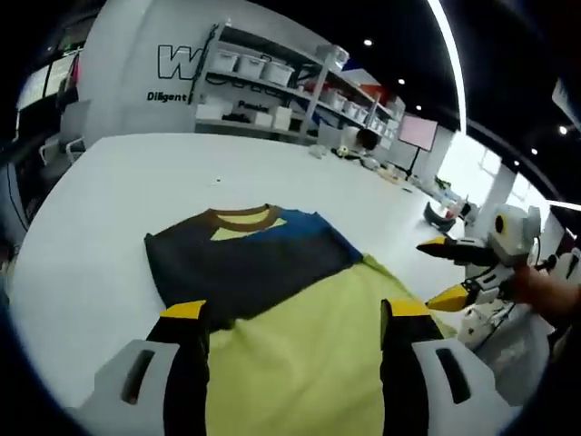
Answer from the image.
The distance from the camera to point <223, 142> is seven hundred seventy-two millimetres.
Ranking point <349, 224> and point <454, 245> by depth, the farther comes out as point <349, 224>.
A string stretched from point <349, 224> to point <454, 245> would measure two hundred fifty-six millimetres.
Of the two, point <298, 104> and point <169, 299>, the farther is point <298, 104>.
